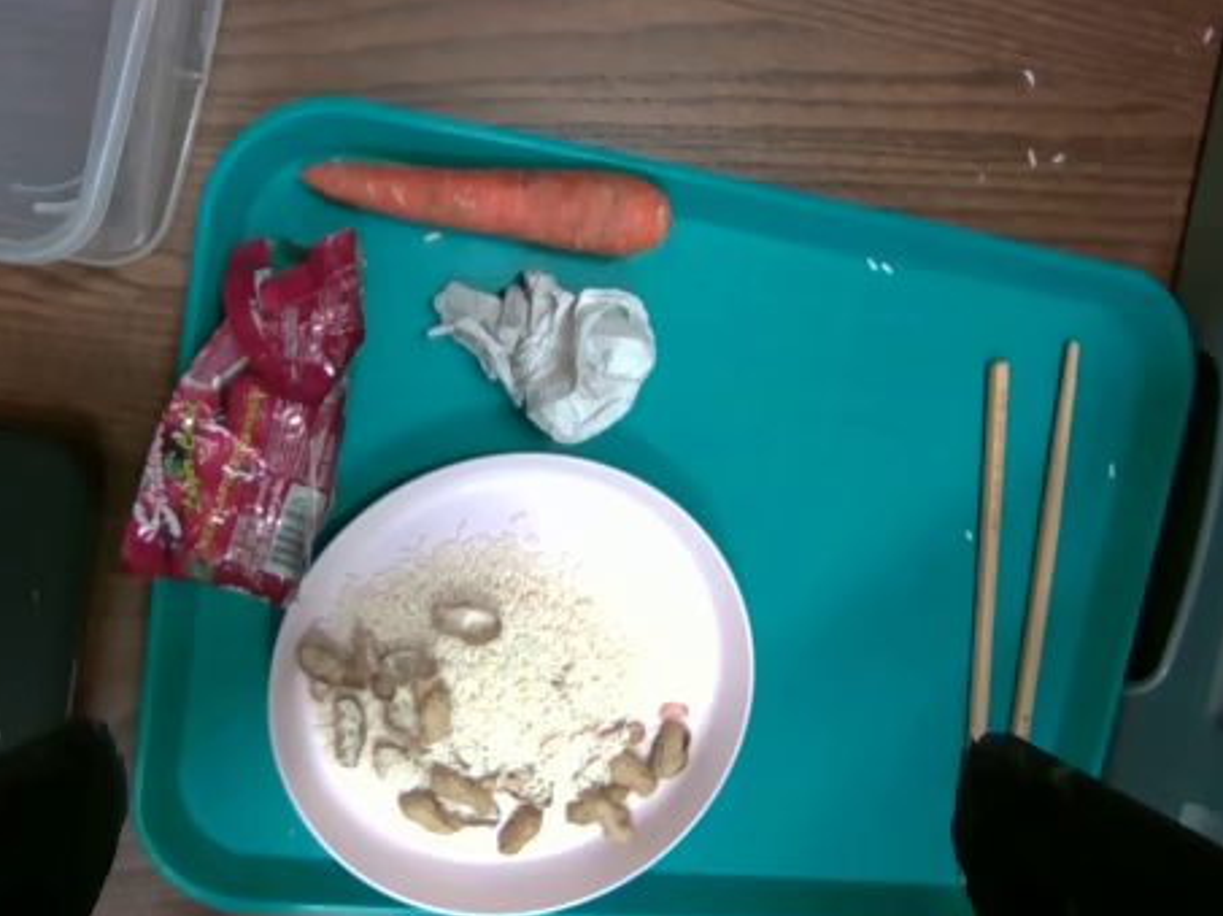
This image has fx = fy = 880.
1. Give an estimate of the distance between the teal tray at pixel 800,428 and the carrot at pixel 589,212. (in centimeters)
about 12.9 centimeters
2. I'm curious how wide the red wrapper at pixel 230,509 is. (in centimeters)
about 5.5 centimeters
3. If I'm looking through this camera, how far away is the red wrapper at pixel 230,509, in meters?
about 0.302 meters
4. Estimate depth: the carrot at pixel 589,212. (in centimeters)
about 30.6 centimeters
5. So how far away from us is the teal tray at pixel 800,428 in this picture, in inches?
about 14.2 inches
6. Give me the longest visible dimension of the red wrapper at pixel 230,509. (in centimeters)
about 11.8 centimeters
